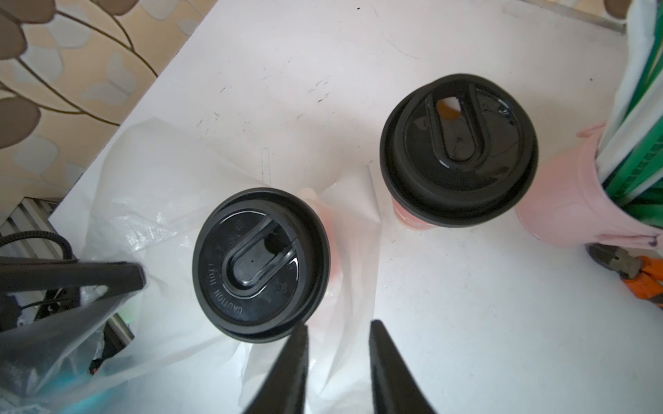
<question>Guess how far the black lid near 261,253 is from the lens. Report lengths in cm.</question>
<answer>14.8 centimeters</answer>
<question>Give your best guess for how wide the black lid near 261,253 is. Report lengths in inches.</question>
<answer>3.6 inches</answer>
